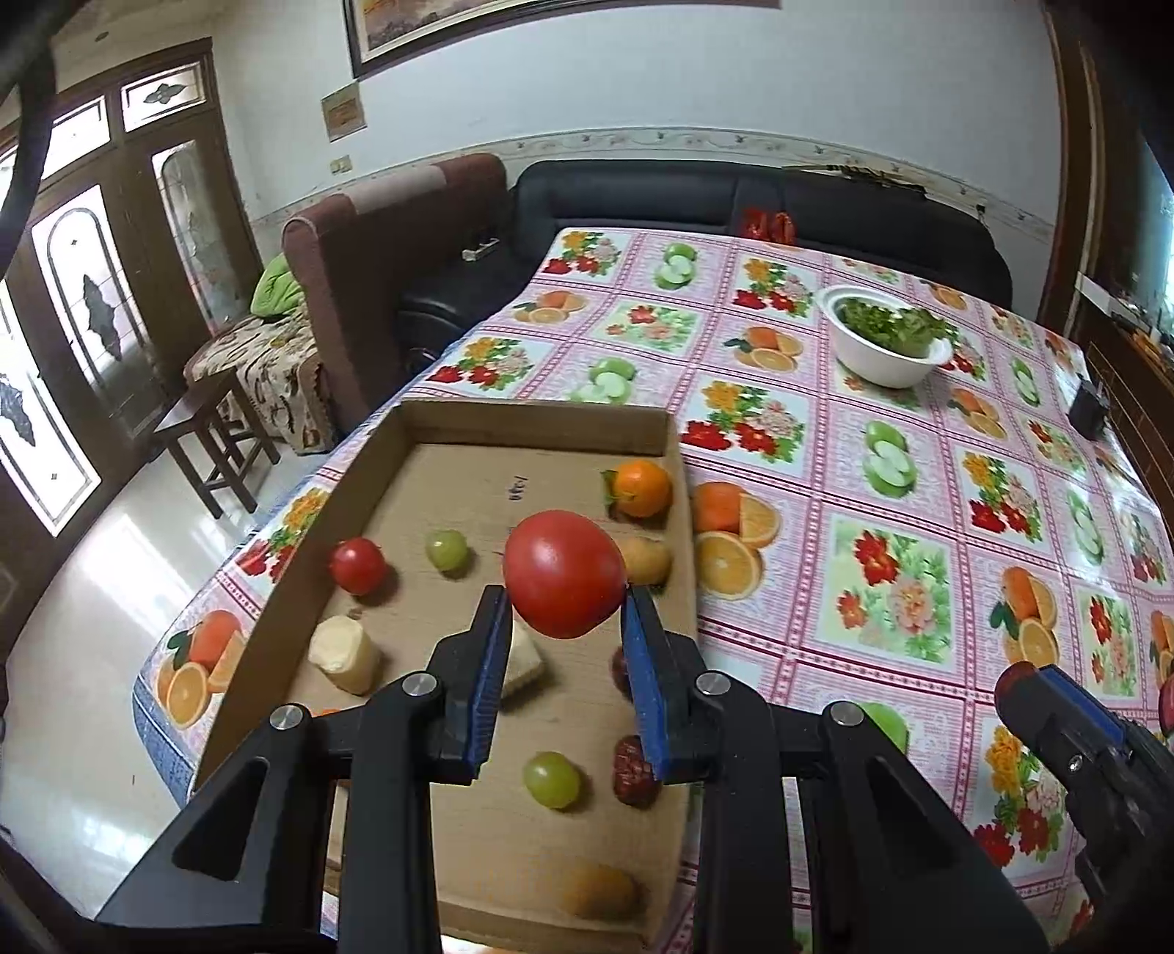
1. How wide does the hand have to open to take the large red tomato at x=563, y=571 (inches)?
Approximately 1.2 in.
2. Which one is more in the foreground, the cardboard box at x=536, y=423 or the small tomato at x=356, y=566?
The small tomato.
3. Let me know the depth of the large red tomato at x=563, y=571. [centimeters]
Roughly 10.8 cm.
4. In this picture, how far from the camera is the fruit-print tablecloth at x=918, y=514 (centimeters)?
24.7 cm.
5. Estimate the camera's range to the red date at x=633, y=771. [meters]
It's 0.151 m away.
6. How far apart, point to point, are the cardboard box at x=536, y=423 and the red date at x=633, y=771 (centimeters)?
Roughly 22.9 cm in a straight line.
